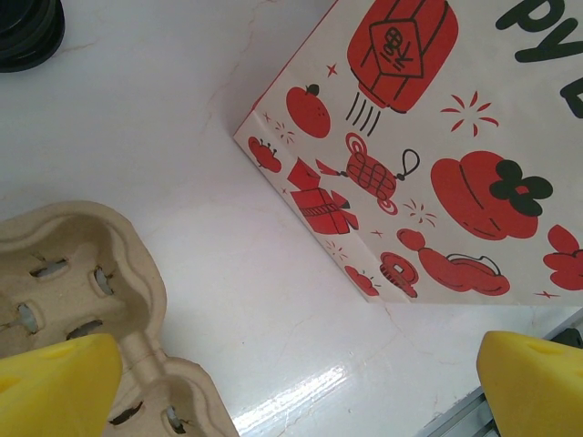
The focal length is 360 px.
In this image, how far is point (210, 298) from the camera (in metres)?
0.290

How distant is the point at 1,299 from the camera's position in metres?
0.215

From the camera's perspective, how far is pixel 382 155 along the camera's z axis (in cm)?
20.5

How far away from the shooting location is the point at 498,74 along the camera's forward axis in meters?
0.134

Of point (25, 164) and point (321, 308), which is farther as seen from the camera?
point (321, 308)

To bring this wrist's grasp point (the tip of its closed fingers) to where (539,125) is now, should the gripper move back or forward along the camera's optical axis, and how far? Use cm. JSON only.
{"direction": "forward", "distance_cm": 4.1}

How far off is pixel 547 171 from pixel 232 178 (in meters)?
0.237

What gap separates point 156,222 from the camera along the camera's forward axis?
284 millimetres

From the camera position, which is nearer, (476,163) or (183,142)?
(476,163)

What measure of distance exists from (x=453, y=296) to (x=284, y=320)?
0.461 feet

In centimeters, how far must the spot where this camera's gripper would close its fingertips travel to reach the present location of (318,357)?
24.5

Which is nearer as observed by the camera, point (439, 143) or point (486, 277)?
point (439, 143)

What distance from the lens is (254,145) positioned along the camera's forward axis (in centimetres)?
30.6

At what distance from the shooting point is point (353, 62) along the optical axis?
18.0 centimetres

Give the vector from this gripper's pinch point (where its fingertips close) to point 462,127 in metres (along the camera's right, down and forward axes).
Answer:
(0.074, -0.075, 0.065)

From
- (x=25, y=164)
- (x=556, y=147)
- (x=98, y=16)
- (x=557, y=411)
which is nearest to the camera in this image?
(x=557, y=411)

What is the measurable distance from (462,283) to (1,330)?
0.276m

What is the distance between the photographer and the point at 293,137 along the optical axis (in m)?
0.260

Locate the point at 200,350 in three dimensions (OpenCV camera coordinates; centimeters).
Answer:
(-7.1, 10.4, 27.8)

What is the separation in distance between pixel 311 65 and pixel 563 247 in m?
0.157

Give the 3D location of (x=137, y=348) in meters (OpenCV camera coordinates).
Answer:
(-0.092, 0.078, 0.212)

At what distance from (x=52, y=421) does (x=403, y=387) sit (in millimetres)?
347

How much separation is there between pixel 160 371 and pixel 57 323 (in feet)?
0.257

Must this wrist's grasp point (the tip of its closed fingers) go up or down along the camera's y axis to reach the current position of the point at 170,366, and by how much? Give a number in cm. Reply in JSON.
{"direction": "down", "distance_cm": 5.5}

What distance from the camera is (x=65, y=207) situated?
20.7 cm

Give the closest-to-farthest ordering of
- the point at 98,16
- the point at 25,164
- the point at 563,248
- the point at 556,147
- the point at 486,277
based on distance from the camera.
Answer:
the point at 556,147 → the point at 563,248 → the point at 486,277 → the point at 25,164 → the point at 98,16

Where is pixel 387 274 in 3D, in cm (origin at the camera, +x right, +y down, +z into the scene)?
(7.7, 4.6, 28.9)
